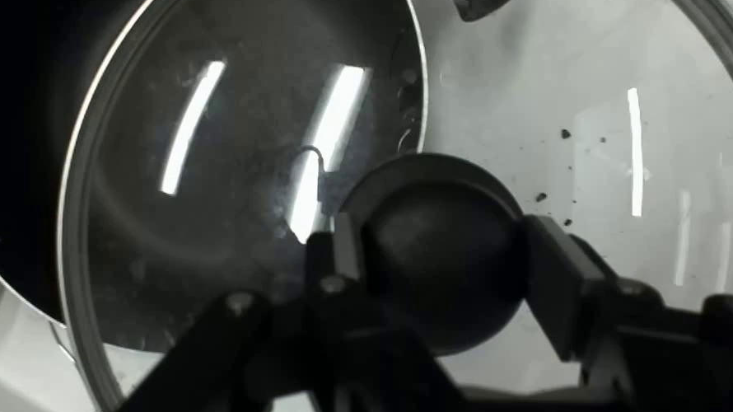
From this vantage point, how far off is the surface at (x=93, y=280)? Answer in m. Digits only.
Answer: 0.213
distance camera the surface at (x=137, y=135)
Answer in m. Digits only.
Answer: 0.210
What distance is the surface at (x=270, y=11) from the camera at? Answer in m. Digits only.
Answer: 0.212
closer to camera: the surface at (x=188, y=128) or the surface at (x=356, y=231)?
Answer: surface at (x=356, y=231)
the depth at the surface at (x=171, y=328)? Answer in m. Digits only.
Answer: 0.218
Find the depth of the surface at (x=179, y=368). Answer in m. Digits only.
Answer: 0.098
